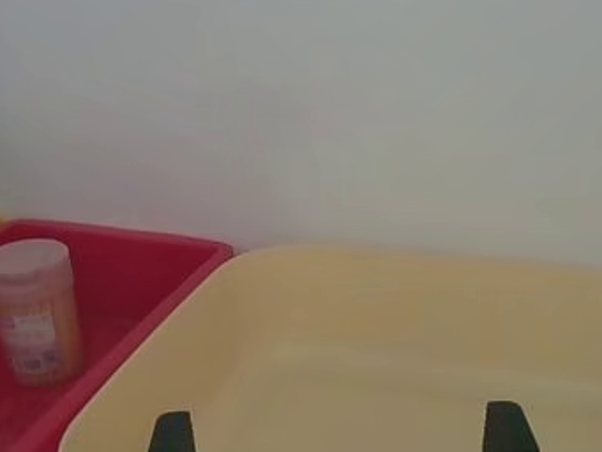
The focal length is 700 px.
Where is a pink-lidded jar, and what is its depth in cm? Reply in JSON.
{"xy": [29, 274], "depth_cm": 39.1}
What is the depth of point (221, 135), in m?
0.441
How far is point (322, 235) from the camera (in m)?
0.450
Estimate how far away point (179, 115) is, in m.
0.443
